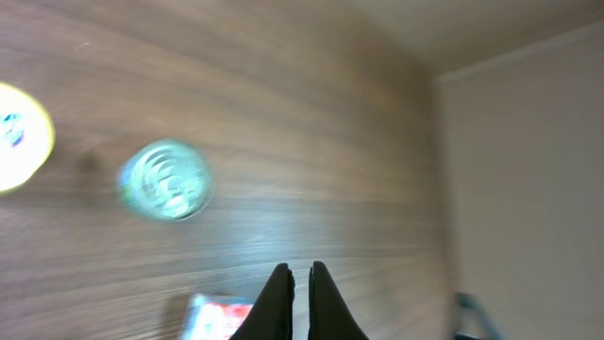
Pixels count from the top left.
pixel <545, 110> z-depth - 76.8 centimetres.
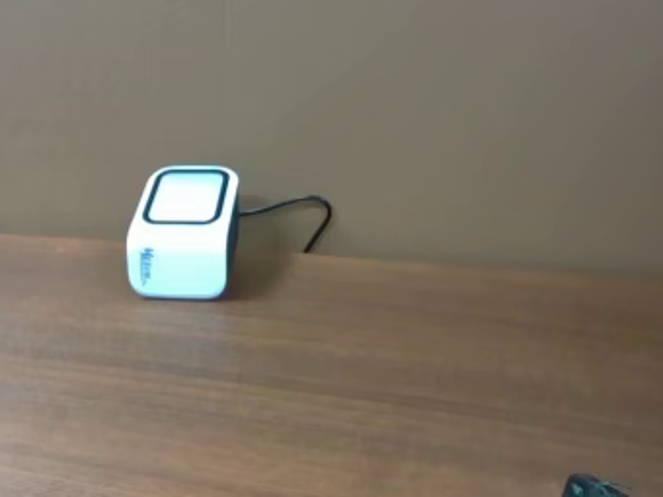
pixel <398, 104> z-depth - 59.8 centimetres.
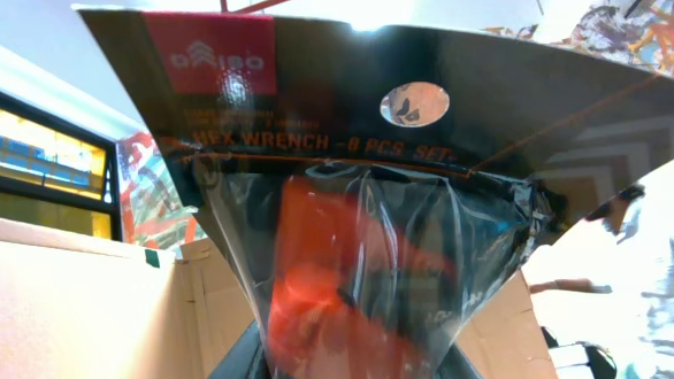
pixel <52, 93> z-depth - 219.0 centimetres.
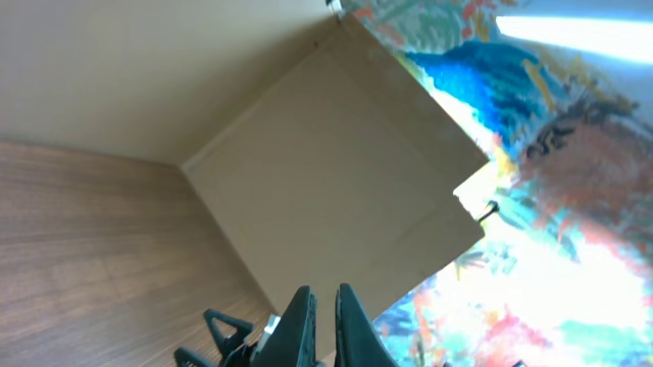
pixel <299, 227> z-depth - 108.3 centimetres.
